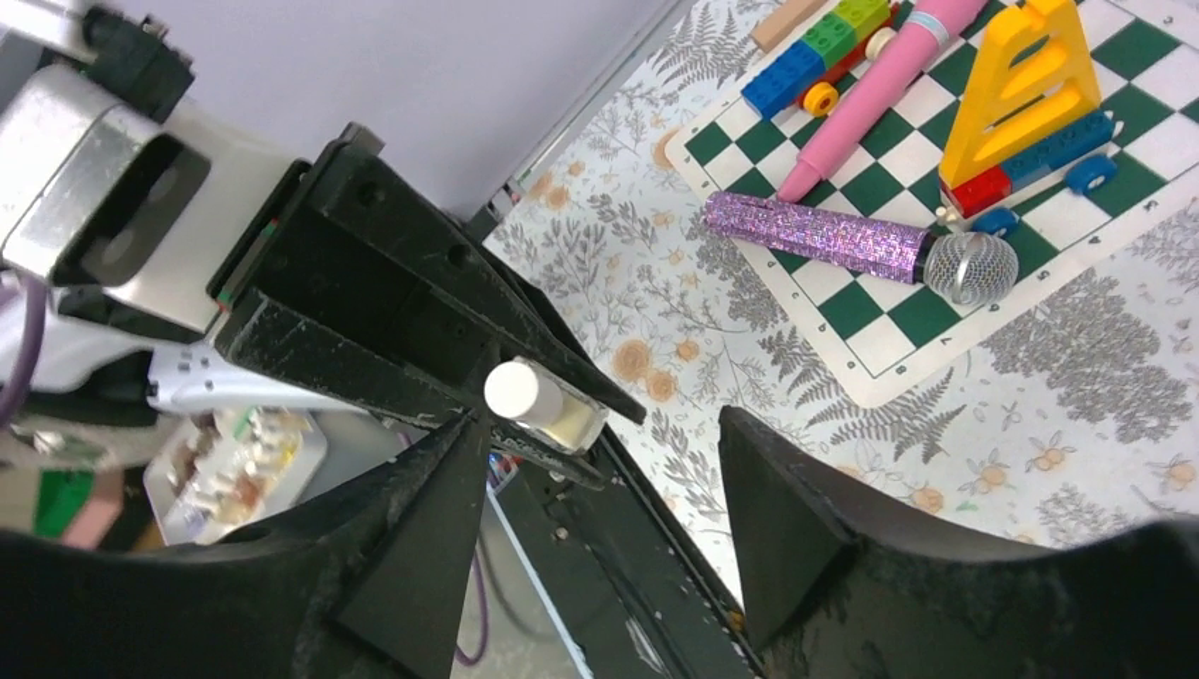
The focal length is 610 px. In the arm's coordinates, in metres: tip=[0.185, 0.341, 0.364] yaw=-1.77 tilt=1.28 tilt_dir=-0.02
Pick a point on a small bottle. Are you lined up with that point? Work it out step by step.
Small bottle: pixel (530, 396)
Spot straight below the gripper: (867, 516)
Error right in the image ≈ -0.025 m
Error up in the image ≈ 0.011 m
Image right, in the arm's axes = (cos(yaw), sin(yaw)) = (cos(-1.77), sin(-1.77)) = (-0.198, -0.980)
Image up, in the arm's axes = (-sin(yaw), cos(yaw)) = (0.980, -0.198)
Move = error right × image right + error up × image up = -0.025 × (-0.198, -0.980) + 0.011 × (0.980, -0.198) = (0.016, 0.022) m
Target = tip + move = (0.185, 0.341) + (0.016, 0.022) = (0.201, 0.363) m
Length of the move = √(0.016² + 0.022²) = 0.027 m
Lined up (within 0.02 m)? 0.027 ≥ 0.02, so no
